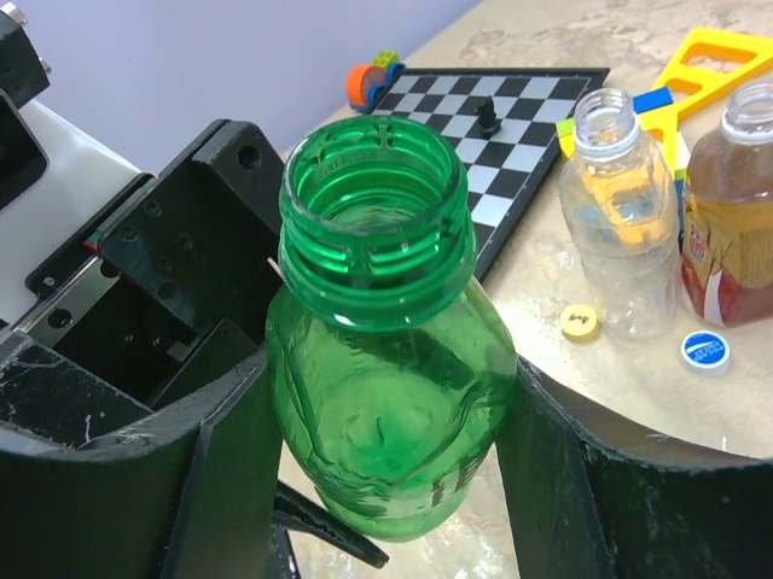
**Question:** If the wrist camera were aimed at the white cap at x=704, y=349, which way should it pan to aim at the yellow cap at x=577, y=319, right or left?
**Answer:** left

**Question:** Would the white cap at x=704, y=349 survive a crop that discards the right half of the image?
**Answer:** no

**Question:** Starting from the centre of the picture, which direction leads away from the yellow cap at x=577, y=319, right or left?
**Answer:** left

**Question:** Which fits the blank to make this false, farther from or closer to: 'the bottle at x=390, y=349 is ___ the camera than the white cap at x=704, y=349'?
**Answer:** farther from

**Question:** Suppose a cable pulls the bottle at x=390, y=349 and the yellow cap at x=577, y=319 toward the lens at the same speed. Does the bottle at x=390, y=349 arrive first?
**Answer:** yes

